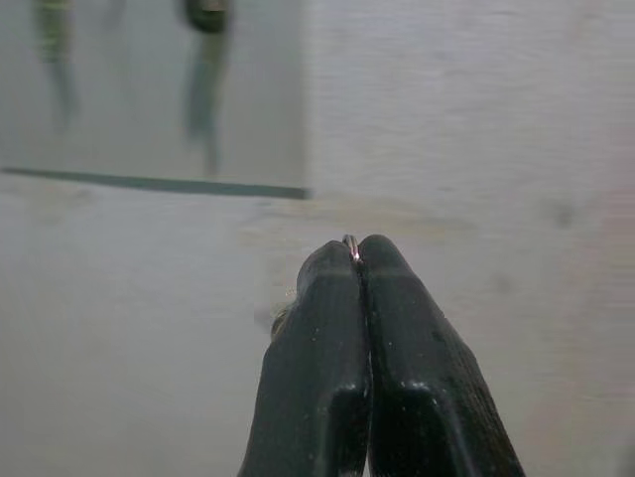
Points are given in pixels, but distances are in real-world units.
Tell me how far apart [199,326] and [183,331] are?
0.022 m

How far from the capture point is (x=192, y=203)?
337 millimetres

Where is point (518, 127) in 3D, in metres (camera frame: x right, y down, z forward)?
(0.132, -0.068, 0.264)

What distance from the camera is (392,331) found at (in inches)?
2.57

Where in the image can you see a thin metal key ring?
[348, 241]

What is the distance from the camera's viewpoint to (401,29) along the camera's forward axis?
0.255 m

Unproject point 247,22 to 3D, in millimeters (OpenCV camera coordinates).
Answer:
(-45, -137, 267)

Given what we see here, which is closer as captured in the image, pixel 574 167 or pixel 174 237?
pixel 574 167

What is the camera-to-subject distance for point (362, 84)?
0.892 ft

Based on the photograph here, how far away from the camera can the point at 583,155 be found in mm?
262

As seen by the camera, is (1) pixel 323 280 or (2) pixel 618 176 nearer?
(1) pixel 323 280

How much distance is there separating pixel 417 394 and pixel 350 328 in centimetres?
1.4

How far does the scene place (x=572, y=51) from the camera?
0.241 meters

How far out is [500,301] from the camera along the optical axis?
313 millimetres

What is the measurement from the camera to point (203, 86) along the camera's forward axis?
29.2 centimetres

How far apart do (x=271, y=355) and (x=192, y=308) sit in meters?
0.341

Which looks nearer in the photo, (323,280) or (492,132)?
(323,280)

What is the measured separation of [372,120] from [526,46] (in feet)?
0.332
